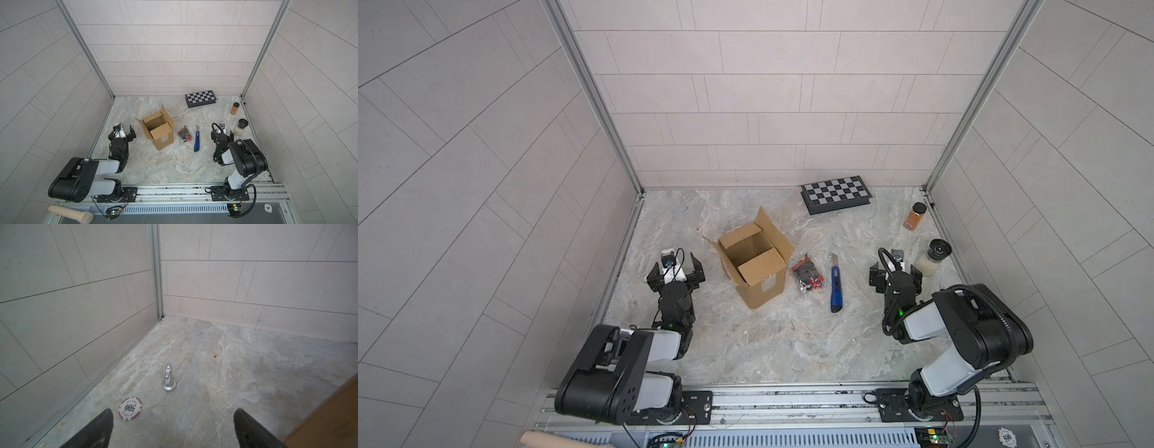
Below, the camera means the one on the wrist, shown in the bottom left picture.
How far would the fingers have to move in a straight line to touch the poker chip seen at column 129, row 408?
(A) 13 in
(B) 6 in
(C) 20 in
(D) 9 in
B
How far forward along the approach axis does the silver chess knight seen at column 169, row 378 sit relative to the gripper's fingertips?
(A) 5 in
(B) 7 in
A
